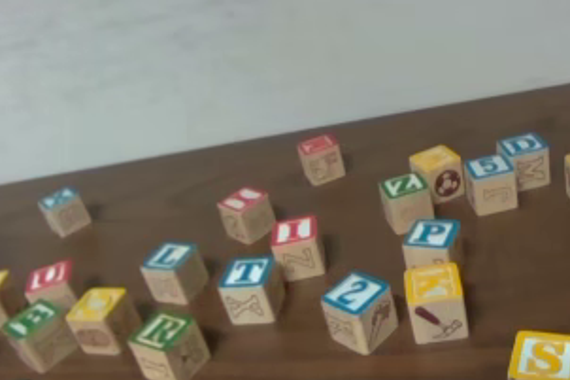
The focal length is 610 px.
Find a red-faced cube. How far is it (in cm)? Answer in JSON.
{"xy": [299, 250], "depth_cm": 40.4}
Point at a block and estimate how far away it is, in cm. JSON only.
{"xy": [546, 375], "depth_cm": 26.8}
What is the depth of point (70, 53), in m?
0.607
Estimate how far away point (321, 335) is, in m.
0.366
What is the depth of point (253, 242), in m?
0.467
